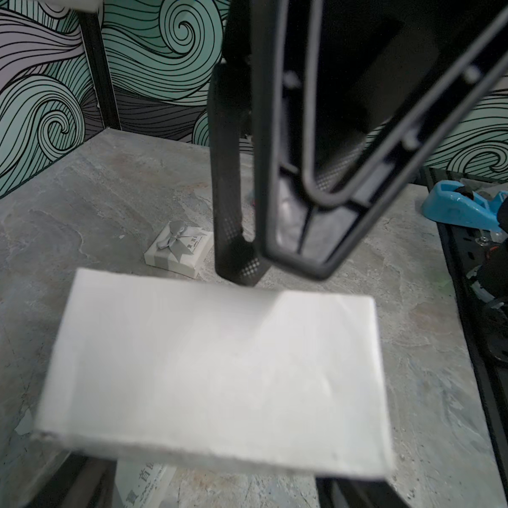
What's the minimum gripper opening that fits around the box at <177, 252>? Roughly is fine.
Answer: 74 mm
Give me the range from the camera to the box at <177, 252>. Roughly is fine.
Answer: 384 mm
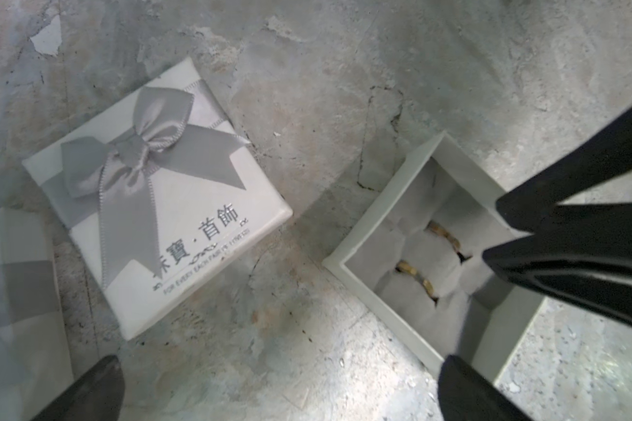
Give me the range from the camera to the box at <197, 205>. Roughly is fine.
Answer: 121 mm
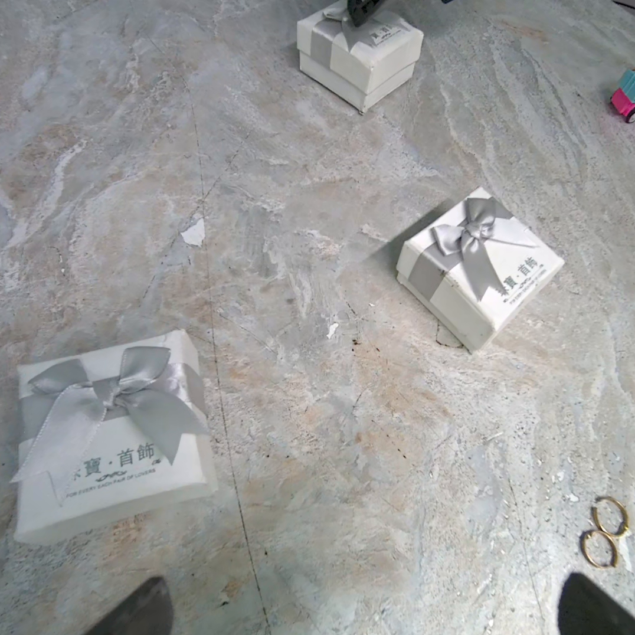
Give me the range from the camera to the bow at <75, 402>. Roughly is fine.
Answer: 174 mm
